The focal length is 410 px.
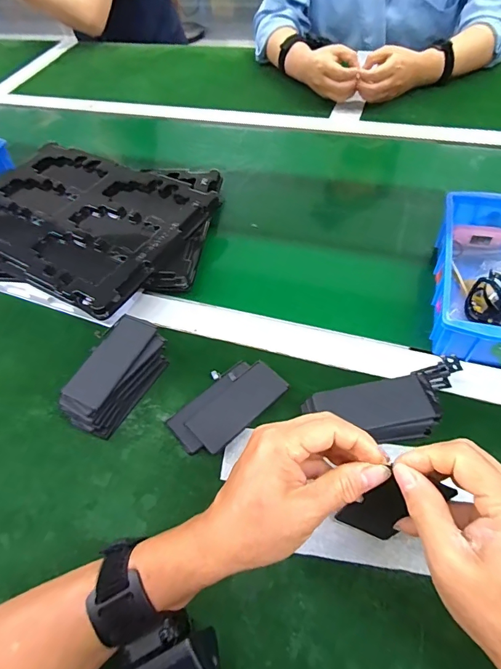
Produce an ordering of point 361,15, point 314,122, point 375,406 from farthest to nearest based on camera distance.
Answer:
point 361,15
point 314,122
point 375,406

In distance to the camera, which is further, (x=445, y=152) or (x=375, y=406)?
(x=445, y=152)

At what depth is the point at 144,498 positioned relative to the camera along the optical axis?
0.35 m

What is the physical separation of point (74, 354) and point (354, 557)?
338 mm

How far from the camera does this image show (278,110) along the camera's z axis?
0.75 m

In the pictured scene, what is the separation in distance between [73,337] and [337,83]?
60.7 cm

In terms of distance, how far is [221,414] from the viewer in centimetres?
38.7

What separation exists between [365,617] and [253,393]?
7.68 inches

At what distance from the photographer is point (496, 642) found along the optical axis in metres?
0.20

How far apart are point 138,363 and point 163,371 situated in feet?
0.15

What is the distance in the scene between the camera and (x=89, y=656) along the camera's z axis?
0.25 meters

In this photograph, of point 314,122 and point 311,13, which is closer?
point 314,122

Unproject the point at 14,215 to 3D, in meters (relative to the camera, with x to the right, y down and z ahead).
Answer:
(-0.319, -0.161, 0.551)

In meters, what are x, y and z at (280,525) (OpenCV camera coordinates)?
(0.018, 0.112, 0.240)

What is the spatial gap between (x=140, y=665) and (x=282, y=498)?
138 mm

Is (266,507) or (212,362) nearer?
(266,507)

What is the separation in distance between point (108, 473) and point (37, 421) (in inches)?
4.00

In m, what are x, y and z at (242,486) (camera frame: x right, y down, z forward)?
(-0.005, 0.093, 0.251)

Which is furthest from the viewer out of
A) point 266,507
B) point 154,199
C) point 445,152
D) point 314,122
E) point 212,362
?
point 314,122

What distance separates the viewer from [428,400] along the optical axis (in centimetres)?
34.9

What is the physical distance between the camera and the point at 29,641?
0.24 m

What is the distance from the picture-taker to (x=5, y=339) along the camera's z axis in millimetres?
465

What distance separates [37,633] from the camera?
24.7 centimetres
